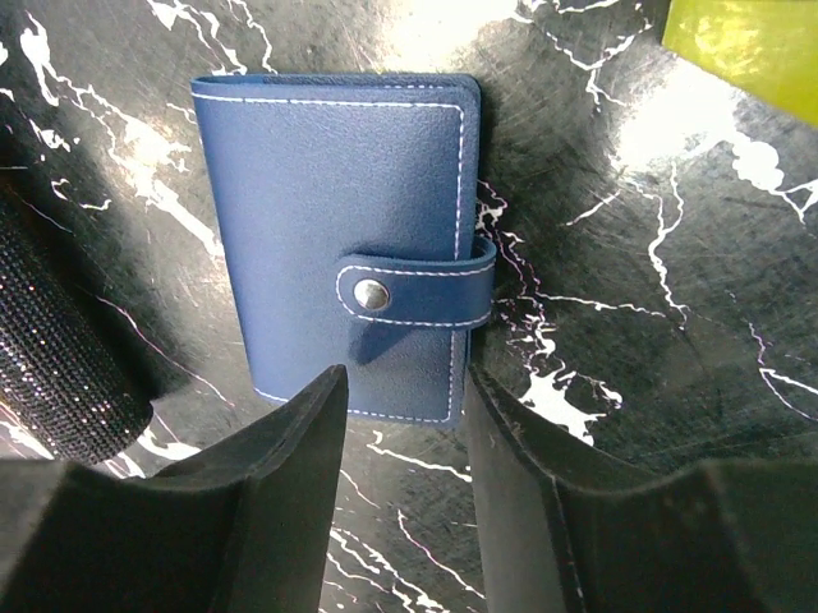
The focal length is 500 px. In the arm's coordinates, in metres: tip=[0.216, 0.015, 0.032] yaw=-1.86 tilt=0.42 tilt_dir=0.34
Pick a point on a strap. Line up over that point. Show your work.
Strap: at (418, 294)
Where the gripper would land: (409, 367)
Gap right in the picture ≈ 0.004 m
Gap up in the picture ≈ 0.028 m
Picture right, in the arm's axes = (cos(yaw), sin(yaw)) = (cos(-1.86), sin(-1.86)) = (-0.285, -0.958)
Picture up, in the arm's axes = (-sin(yaw), cos(yaw)) = (0.958, -0.285)
Move = gap right * picture right + gap up * picture up = 0.004 * (-0.285, -0.958) + 0.028 * (0.958, -0.285) = (0.026, -0.012) m
Target = tip + move = (0.216, 0.015) + (0.026, -0.012) = (0.242, 0.003) m
Distance to move = sqrt(0.026^2 + (-0.012)^2) = 0.029 m
Lined up before moving (within 0.02 m)? 0.029 >= 0.02, so no
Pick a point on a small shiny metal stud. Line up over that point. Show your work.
Small shiny metal stud: at (371, 294)
Where the gripper would land: (409, 367)
Gap right in the picture ≈ -0.009 m
Gap up in the picture ≈ 0.028 m
Picture right, in the arm's axes = (cos(yaw), sin(yaw)) = (cos(-1.86), sin(-1.86)) = (-0.285, -0.958)
Picture up, in the arm's axes = (-sin(yaw), cos(yaw)) = (0.958, -0.285)
Move = gap right * picture right + gap up * picture up = -0.009 * (-0.285, -0.958) + 0.028 * (0.958, -0.285) = (0.029, 0.001) m
Target = tip + move = (0.216, 0.015) + (0.029, 0.001) = (0.245, 0.016) m
Distance to move = sqrt(0.029^2 + 0.001^2) = 0.029 m
Lined up before moving (within 0.02 m)? 0.029 >= 0.02, so no
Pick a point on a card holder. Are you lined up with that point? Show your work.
Card holder: at (341, 173)
Where the gripper would land: (409, 367)
Gap right in the picture ≈ -0.016 m
Gap up in the picture ≈ 0.059 m
Picture right, in the arm's axes = (cos(yaw), sin(yaw)) = (cos(-1.86), sin(-1.86)) = (-0.285, -0.958)
Picture up, in the arm's axes = (-sin(yaw), cos(yaw)) = (0.958, -0.285)
Move = gap right * picture right + gap up * picture up = -0.016 * (-0.285, -0.958) + 0.059 * (0.958, -0.285) = (0.061, -0.001) m
Target = tip + move = (0.216, 0.015) + (0.061, -0.001) = (0.277, 0.014) m
Distance to move = sqrt(0.061^2 + (-0.001)^2) = 0.061 m
Lined up (within 0.02 m)? 0.061 >= 0.02, so no
